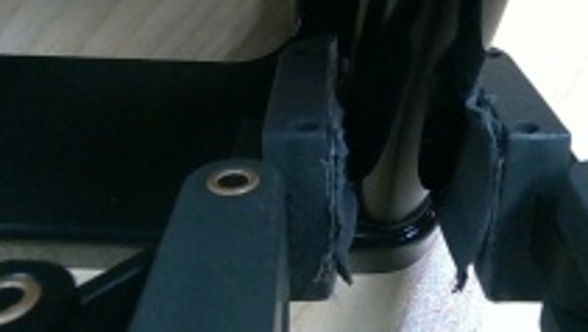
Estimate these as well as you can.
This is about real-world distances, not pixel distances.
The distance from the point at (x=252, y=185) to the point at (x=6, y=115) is 6 centimetres.
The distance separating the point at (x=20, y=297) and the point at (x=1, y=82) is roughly 7 centimetres.
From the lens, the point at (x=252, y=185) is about 8 centimetres away.
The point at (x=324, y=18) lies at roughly 13 centimetres from the camera.
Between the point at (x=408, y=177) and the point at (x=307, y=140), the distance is 2 centimetres.
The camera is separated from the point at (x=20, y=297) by 7 centimetres.
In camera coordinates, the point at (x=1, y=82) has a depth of 12 centimetres.
